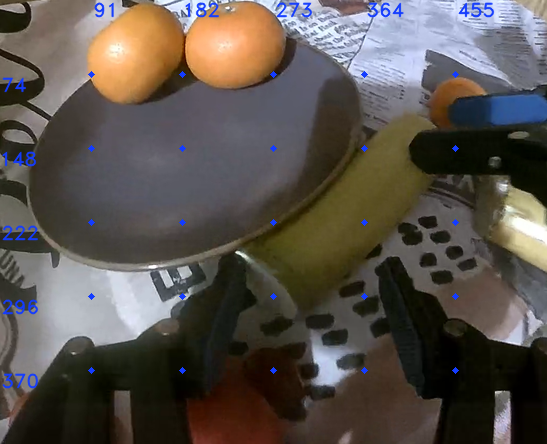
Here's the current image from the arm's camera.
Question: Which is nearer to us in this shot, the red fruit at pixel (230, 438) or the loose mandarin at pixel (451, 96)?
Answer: red fruit

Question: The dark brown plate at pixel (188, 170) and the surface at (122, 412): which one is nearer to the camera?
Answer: surface at (122, 412)

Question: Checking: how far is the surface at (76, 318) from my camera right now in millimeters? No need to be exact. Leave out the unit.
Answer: 132

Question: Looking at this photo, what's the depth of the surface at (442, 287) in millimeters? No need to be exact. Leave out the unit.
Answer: 131

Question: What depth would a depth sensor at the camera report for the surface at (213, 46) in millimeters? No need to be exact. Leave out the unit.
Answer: 161

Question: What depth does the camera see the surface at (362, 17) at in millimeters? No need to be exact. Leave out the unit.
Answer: 253

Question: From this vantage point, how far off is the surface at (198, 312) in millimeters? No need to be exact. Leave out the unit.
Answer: 90

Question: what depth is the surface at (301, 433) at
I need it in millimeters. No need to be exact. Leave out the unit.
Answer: 107

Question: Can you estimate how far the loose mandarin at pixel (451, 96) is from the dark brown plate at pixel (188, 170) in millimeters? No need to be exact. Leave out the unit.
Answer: 154

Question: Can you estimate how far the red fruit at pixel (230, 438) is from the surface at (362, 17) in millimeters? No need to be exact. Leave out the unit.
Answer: 325

